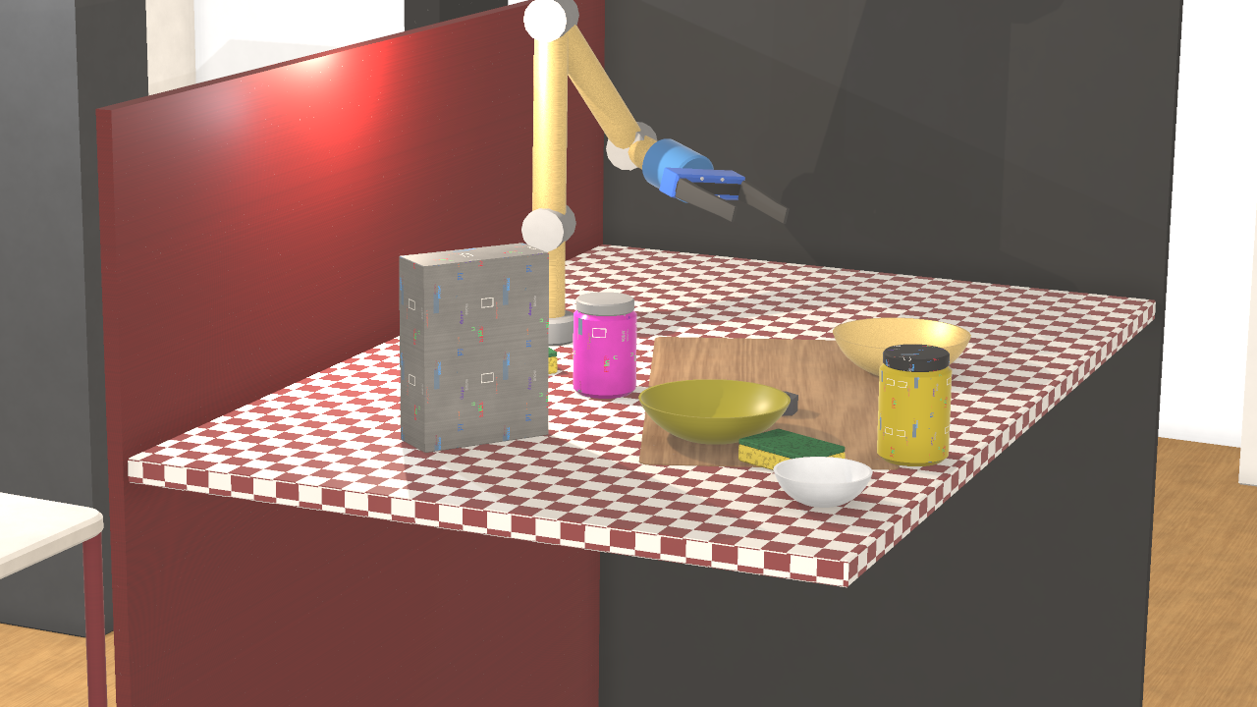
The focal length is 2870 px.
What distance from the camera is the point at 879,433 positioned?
3.249 m

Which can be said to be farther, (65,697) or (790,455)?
(65,697)

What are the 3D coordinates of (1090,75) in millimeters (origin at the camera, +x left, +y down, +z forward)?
(-649, -391, 4035)

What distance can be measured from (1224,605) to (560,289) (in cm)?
198.0

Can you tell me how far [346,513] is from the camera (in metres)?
3.132

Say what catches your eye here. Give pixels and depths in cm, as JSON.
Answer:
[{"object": "jar", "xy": [914, 405], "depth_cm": 320.9}, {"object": "bowl", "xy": [822, 479], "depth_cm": 313.8}]

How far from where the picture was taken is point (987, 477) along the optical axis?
4230 millimetres

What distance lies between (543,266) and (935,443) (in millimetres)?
490

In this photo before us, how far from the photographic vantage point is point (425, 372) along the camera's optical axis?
3.246 meters

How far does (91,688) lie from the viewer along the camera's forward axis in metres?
4.241

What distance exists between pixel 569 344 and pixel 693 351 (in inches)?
6.58

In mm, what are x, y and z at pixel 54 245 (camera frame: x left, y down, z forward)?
(972, -182, 4861)

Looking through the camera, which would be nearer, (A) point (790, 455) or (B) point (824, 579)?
(B) point (824, 579)

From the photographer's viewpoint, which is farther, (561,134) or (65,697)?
(65,697)

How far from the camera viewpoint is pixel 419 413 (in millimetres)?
3268

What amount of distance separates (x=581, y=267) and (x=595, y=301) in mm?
747

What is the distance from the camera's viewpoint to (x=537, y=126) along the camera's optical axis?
3.714m

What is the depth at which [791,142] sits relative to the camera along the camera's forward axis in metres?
4.239
